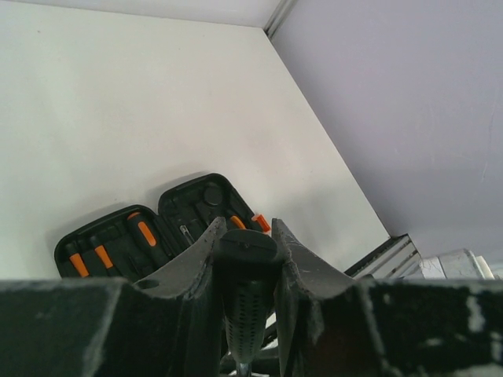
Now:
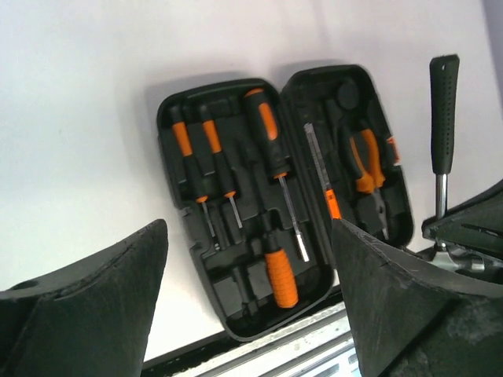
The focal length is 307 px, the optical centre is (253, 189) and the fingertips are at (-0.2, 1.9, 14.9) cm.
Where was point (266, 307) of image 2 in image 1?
out of view
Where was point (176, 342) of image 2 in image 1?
out of view
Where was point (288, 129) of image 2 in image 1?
[164, 235]
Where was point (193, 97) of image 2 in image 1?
[84, 232]
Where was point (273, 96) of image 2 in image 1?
[149, 214]
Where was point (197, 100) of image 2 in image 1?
[89, 233]
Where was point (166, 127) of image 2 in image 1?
[63, 261]
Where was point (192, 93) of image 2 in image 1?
[82, 230]
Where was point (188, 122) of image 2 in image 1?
[82, 252]
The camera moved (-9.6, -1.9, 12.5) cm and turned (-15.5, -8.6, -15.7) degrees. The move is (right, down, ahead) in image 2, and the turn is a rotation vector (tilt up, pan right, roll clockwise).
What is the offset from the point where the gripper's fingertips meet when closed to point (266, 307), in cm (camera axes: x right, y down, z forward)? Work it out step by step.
Same point in image 1: out of view, so can't triangulate
Depth by eye: about 33.0 cm
Right of the camera = (x - centre x) * depth / focal length = (266 - 253) * 33.0 / 307 = 1.4 cm
Down from the camera = (y - centre y) * depth / focal length = (307 - 189) * 33.0 / 307 = 12.7 cm
Offset = (right, down, depth) - fingertips = (1.4, 12.7, 33.0) - (-0.2, 1.9, 14.9) = (1.6, 10.8, 18.1) cm
If I closed now, would that point be between the fingertips? no
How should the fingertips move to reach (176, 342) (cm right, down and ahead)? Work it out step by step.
Same point in image 1: out of view, so can't triangulate
Depth by eye: about 30.0 cm
Right of the camera: about -7.7 cm
Down from the camera: about 15.1 cm
Offset = (right, down, depth) - fingertips = (-7.7, 15.1, 30.0) - (-0.2, 1.9, 14.9) = (-7.5, 13.2, 15.1) cm
If I closed now, would that point be between the fingertips? no
